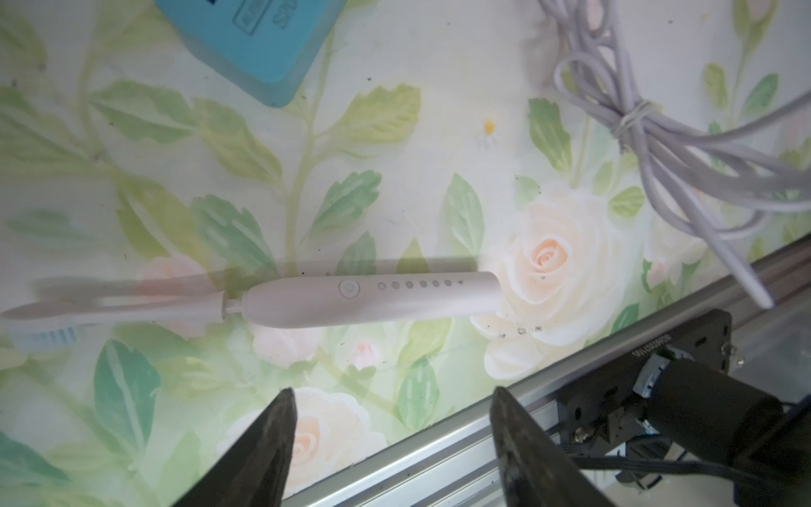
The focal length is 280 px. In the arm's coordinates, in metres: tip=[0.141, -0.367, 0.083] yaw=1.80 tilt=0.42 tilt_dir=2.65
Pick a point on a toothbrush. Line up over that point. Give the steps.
Toothbrush: pixel (369, 298)
Spot straight below the gripper: (360, 316)
Error right in the picture: about 0.000 m
Error up in the picture: about 0.018 m
Picture right, in the arm's axes = (cos(yaw), sin(yaw)) = (cos(1.80), sin(1.80)) = (-0.227, 0.974)
Picture up, in the arm's axes = (-sin(yaw), cos(yaw)) = (-0.974, -0.227)
Move = error right * picture right + error up * picture up = 0.000 * (-0.227, 0.974) + 0.018 * (-0.974, -0.227) = (-0.018, -0.004) m
New position = tip + move = (0.141, -0.367) + (-0.018, -0.004) = (0.123, -0.371) m
Length of the move = sqrt((-0.018)^2 + (-0.004)^2) = 0.018 m
Lined up before moving (within 0.02 m)? 0.018 < 0.02, so yes
